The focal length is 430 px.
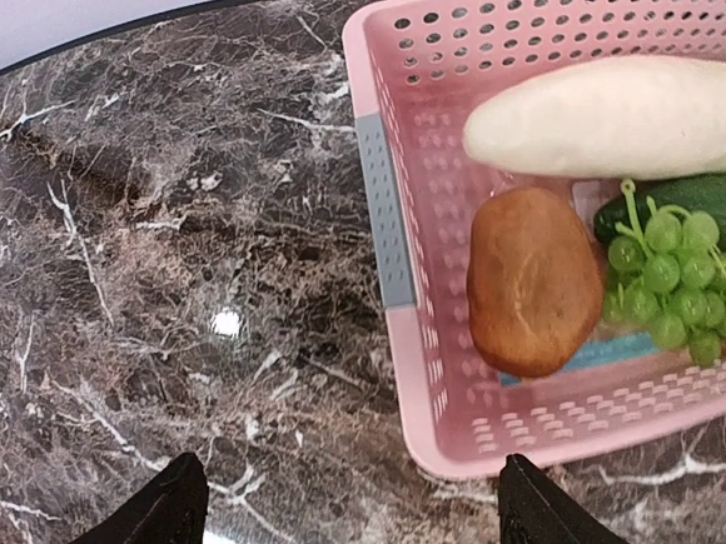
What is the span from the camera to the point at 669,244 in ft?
0.525

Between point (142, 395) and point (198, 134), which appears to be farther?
point (198, 134)

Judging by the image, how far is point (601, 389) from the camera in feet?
0.653

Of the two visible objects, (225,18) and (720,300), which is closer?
(720,300)

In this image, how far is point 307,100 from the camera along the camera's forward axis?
0.273 meters

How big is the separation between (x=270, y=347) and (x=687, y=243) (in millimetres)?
228

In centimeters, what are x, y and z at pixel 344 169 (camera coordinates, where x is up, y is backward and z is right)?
(6.3, -25.8, -1.1)

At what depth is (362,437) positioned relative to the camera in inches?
8.91

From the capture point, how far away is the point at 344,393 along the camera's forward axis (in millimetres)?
233

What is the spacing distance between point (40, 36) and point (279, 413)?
0.532 m

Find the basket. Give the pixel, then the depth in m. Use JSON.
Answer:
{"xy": [382, 213], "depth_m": 0.160}

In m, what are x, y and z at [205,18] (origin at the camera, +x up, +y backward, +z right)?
(0.223, -0.314, -0.137)

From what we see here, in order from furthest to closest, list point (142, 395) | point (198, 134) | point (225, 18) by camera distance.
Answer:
1. point (225, 18)
2. point (198, 134)
3. point (142, 395)

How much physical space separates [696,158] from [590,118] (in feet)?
0.220

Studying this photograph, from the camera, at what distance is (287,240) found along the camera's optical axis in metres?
0.257

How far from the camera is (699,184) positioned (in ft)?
0.559

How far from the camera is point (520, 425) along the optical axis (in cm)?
17.3

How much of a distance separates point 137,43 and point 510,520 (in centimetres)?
44.5
